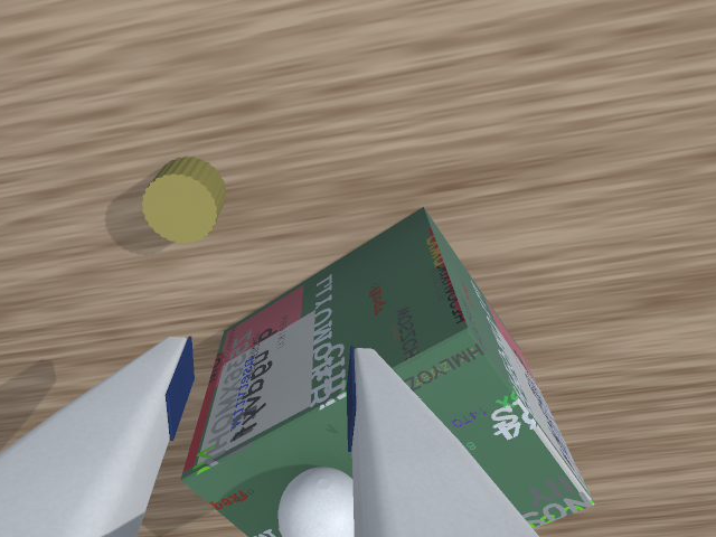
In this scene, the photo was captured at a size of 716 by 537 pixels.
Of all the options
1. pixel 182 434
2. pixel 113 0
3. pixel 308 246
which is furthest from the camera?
pixel 182 434

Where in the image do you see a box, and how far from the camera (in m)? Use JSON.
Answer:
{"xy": [421, 336], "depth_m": 0.181}

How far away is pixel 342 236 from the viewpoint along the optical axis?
0.26 m

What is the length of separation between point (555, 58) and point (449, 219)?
77 mm

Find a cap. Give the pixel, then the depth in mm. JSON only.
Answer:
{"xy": [185, 199], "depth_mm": 222}

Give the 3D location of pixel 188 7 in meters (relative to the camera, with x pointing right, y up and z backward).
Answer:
(-0.065, 0.100, -0.209)

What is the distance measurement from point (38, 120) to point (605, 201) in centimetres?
24.8

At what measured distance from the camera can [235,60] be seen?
21.9 centimetres

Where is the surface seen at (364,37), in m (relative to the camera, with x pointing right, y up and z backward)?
(0.002, 0.090, -0.217)

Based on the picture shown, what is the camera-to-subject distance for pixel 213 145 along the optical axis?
23.5 cm

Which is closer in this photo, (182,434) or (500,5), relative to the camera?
(500,5)

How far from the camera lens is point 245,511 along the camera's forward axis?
20.7 cm

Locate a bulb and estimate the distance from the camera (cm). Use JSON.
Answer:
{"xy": [318, 505], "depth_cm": 17.4}

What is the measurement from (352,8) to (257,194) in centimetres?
8.5

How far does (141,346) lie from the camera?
0.28 metres

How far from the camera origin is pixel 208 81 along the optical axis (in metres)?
0.22

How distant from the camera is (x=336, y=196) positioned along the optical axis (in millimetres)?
249

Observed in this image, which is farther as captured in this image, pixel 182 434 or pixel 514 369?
pixel 182 434

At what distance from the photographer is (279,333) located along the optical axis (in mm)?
241

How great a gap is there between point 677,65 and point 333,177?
0.14 meters
